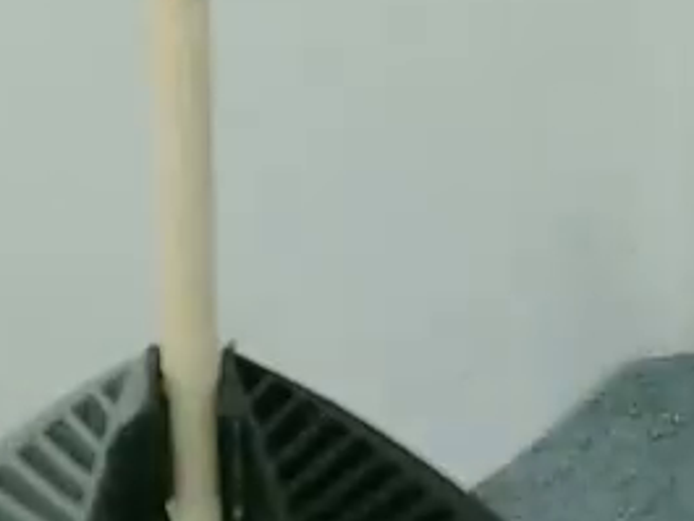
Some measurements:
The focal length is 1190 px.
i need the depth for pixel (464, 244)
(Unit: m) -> About 0.577m
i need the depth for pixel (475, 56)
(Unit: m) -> About 0.538m
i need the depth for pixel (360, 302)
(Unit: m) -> About 0.535m
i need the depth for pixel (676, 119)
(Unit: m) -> About 0.631m
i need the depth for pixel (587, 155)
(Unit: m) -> About 0.629m
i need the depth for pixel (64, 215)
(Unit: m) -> About 0.423m
